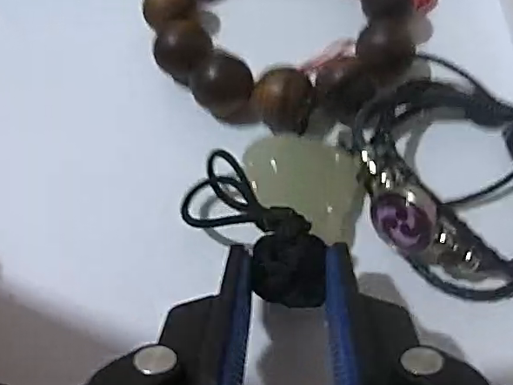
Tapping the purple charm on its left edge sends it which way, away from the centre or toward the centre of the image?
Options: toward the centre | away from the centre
away from the centre
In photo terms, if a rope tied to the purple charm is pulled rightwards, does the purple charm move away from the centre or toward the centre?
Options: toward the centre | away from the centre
away from the centre
